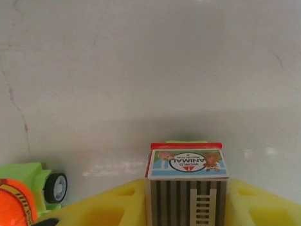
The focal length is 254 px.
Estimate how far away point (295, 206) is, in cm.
7.0
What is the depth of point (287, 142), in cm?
11.2
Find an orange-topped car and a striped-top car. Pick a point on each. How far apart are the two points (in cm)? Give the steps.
Orange-topped car: at (8, 201), depth ≈ 8.5 cm
Striped-top car: at (186, 221), depth ≈ 8.0 cm
Difference across the image ≈ 6.1 cm
Depth difference = 8.5 − 8.0 = 0.5 cm
Distance = √(difference across the image² + depth difference²) = √(6.1² + 0.5²) = 6.1 cm
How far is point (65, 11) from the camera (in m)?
0.10
